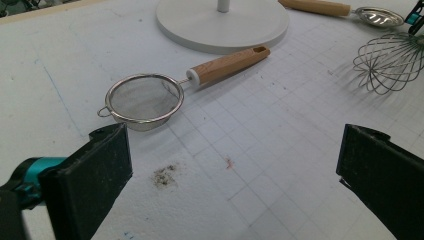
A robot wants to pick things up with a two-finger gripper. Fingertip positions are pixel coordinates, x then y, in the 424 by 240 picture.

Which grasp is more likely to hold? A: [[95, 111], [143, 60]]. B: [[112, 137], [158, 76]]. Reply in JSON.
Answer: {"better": "B", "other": "slips"}

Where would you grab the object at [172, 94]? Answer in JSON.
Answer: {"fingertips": [[100, 117], [191, 96]]}

